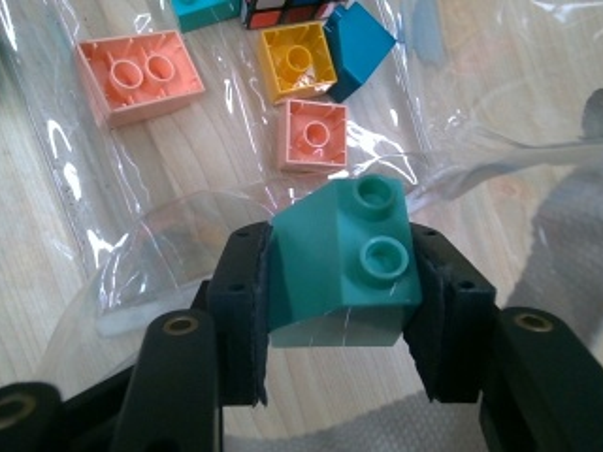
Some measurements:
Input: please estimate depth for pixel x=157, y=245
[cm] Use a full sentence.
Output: The scene depth at pixel x=157, y=245 is 20.4 centimeters.
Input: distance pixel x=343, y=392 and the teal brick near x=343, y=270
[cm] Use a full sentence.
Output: The vector from pixel x=343, y=392 to the teal brick near x=343, y=270 has a length of 17.6 centimeters.
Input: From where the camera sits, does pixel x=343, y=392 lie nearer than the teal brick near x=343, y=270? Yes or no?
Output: No.
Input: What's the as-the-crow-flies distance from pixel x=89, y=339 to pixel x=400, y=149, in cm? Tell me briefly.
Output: Straight-line distance, pixel x=89, y=339 to pixel x=400, y=149: 19.4 centimeters.
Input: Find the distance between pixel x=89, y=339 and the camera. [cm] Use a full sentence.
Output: The image puts pixel x=89, y=339 at a depth of 19.6 centimeters.
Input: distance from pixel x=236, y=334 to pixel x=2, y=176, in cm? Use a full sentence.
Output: From pixel x=236, y=334 to pixel x=2, y=176 it is 17.5 centimeters.
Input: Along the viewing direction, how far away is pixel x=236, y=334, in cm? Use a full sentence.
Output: From the lens, pixel x=236, y=334 is about 7.1 centimeters away.
